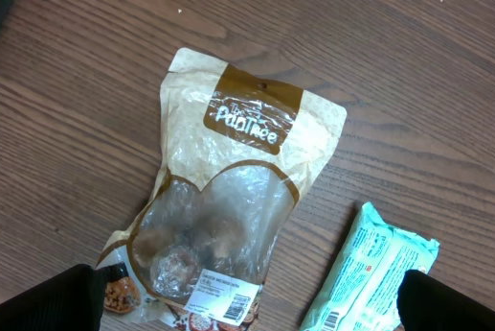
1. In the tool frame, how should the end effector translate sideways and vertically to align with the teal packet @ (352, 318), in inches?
3.5 inches right; 6.0 inches down
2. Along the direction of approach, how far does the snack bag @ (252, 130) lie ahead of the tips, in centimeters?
17.2 centimeters
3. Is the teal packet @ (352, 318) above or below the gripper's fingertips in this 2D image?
below
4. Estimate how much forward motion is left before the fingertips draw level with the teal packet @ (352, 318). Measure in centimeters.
11.1 centimeters
